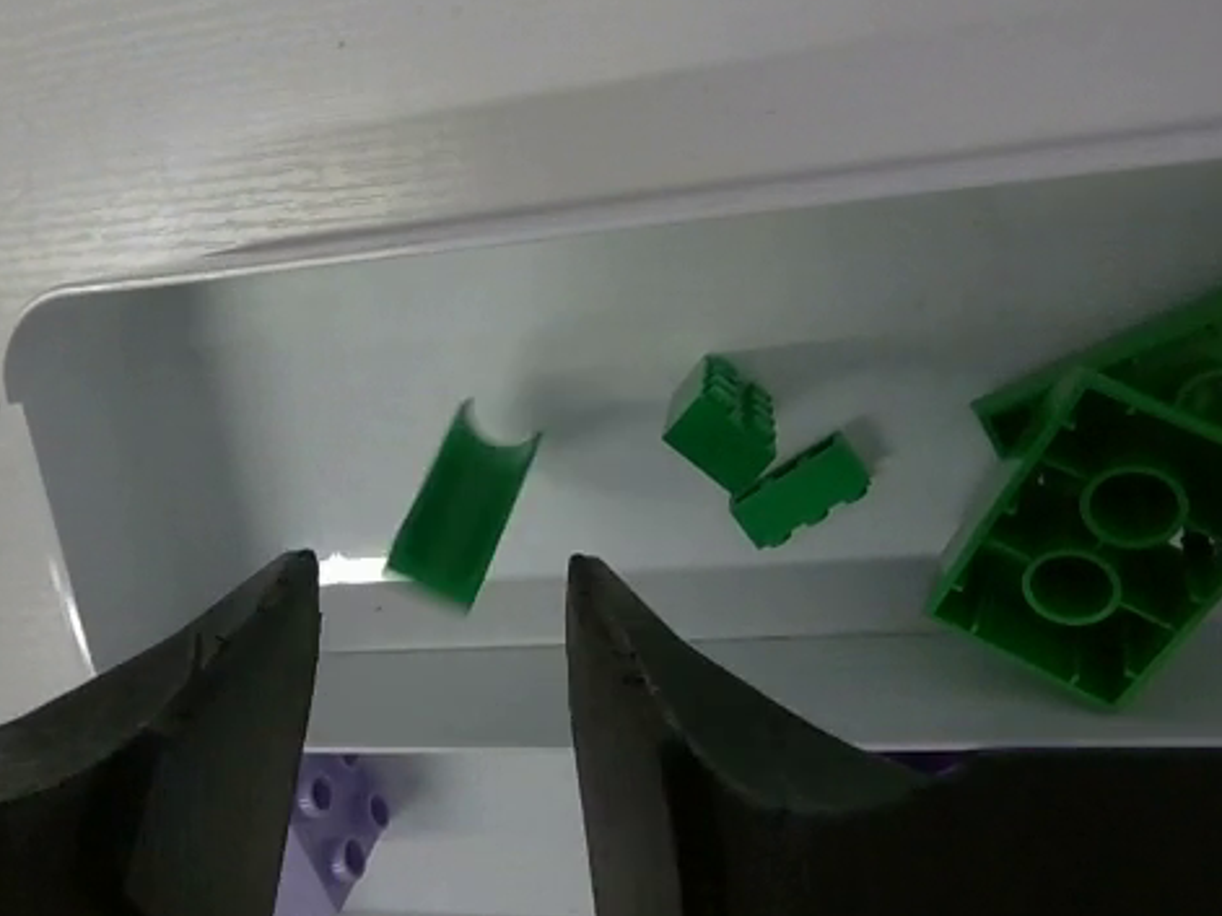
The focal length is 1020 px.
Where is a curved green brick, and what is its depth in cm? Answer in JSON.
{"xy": [468, 504], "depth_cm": 19.2}
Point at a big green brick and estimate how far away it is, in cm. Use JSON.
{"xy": [1116, 520], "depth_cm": 14.7}
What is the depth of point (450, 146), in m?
0.190
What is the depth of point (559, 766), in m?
0.220
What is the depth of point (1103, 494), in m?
0.149
